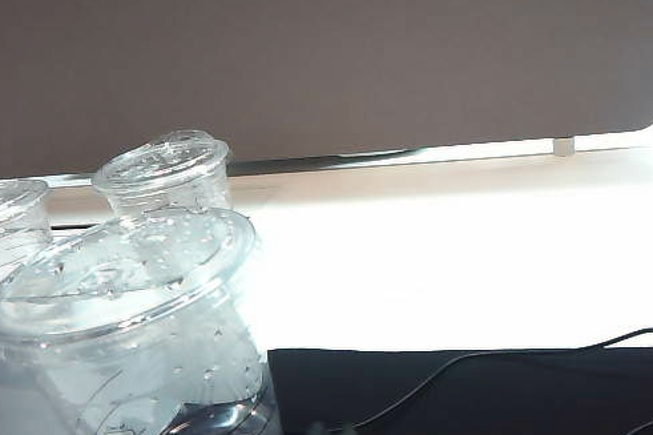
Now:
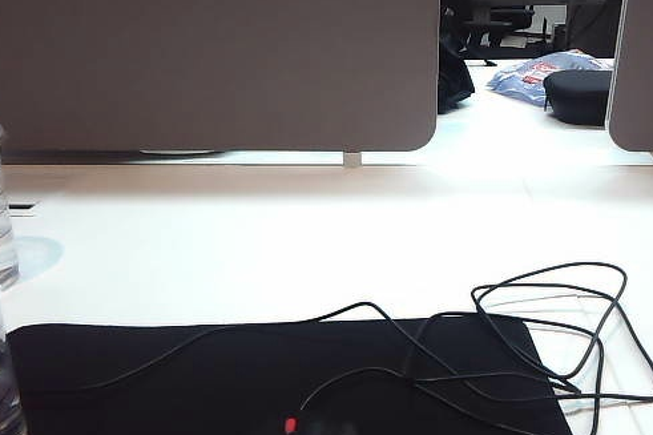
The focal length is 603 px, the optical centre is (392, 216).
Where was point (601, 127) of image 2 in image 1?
out of view
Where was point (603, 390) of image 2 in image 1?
out of view
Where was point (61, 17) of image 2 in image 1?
[261, 26]
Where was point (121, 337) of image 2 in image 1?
[364, 364]
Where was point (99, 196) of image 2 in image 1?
[306, 204]
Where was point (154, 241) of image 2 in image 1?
[372, 251]
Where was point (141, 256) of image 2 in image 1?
[362, 268]
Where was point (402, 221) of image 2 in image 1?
[649, 216]
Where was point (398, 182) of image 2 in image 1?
[628, 169]
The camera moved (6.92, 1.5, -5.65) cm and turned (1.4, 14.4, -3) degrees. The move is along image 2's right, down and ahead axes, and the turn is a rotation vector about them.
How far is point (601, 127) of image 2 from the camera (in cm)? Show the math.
In image 1: out of view, so can't triangulate
Estimated depth ≈ 86.2 cm
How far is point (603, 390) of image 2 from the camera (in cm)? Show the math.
In image 1: out of view, so can't triangulate
Estimated depth ≈ 36.2 cm
